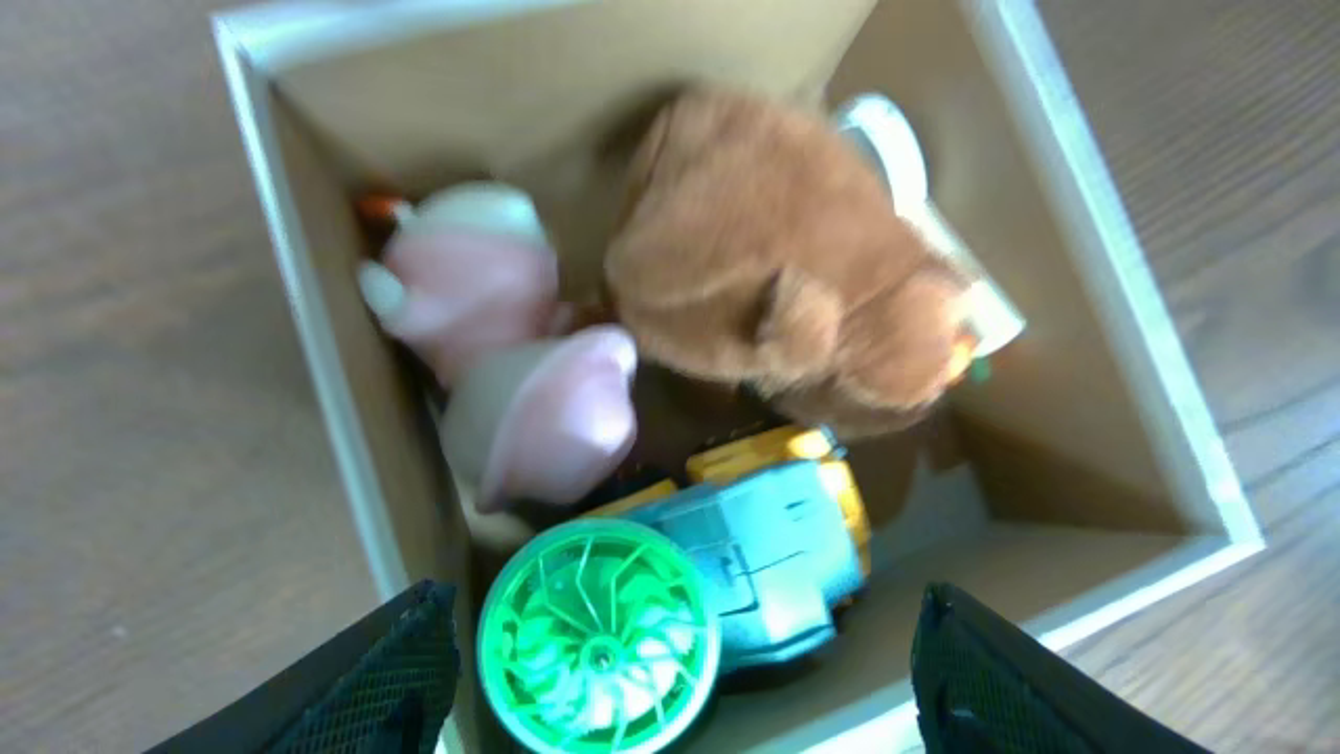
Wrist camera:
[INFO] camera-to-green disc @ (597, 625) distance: 14 centimeters.
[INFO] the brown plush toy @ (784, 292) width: 7 centimeters.
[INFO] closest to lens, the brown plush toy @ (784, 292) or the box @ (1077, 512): The brown plush toy.
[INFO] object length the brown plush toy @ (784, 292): 10 centimeters.
